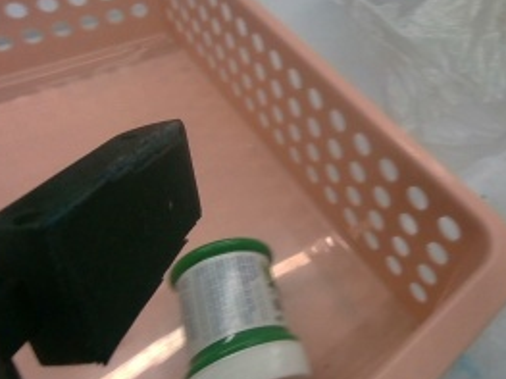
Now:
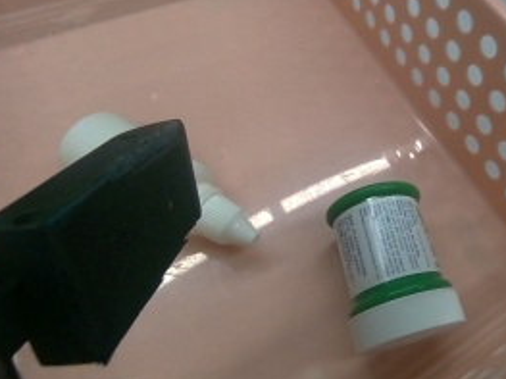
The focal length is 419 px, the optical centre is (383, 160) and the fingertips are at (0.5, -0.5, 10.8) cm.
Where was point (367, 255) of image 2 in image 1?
[200, 316]
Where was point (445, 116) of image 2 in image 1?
[306, 171]
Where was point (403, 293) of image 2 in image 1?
[230, 351]
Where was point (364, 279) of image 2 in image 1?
[196, 343]
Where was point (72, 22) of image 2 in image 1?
out of view
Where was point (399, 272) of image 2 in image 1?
[230, 330]
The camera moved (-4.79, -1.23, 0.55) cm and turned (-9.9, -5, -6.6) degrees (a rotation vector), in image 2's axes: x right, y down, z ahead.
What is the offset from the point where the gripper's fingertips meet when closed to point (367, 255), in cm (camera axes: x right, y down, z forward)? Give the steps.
Same point in image 1: (200, 316)
Lens distortion: small
With the camera's turn undone = (200, 316) rotated by (9.9, 5, 6.6) degrees = (237, 216)
Parallax in x = 237 - 367 = -130 px
Pixels from centre = 237 - 383 = -146 px
Depth = (focal length · move right - pixels from centre · move ahead) / parallax = (419 · (-4.79) - (-146) · 0.55) / (-130) = (-2007.01 - (-80.3)) / (-130) = -1926.71 / (-130) = 14.8 cm
Right of the camera = (x - centre x) · depth / focal length = (367 - 383) · 14.8 / 419 = -0.6 cm
Down from the camera = (y - centre y) · depth / focal length = (255 - 160) · 14.8 / 419 = 3.4 cm
Offset = (right, down, depth) - fingertips = (-0.6, 3.4, 14.8) - (0.5, -0.5, 10.8) = (-1.1, 3.9, 4.0) cm
Between the fingers? no
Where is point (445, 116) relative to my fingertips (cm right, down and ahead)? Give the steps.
Same point in image 1: (306, 171)
Lens distortion: small
With the camera's turn undone = (306, 171) rotated by (9.9, 5, 6.6) degrees = (346, 92)
Parallax in x = 346 - 445 = -99 px
Pixels from centre = 346 - 383 = -37 px
Depth = (focal length · move right - pixels from centre · move ahead) / parallax = (419 · (-4.79) - (-37) · 0.55) / (-99) = (-2007.01 - (-20.35)) / (-99) = -1986.66 / (-99) = 20.1 cm
Right of the camera = (x - centre x) · depth / focal length = (445 - 383) · 20.1 / 419 = 3.0 cm
Down from the camera = (y - centre y) · depth / focal length = (116 - 160) · 20.1 / 419 = -2.1 cm
Offset = (right, down, depth) - fingertips = (3.0, -2.1, 20.1) - (0.5, -0.5, 10.8) = (2.5, -1.6, 9.3) cm
Between the fingers? no
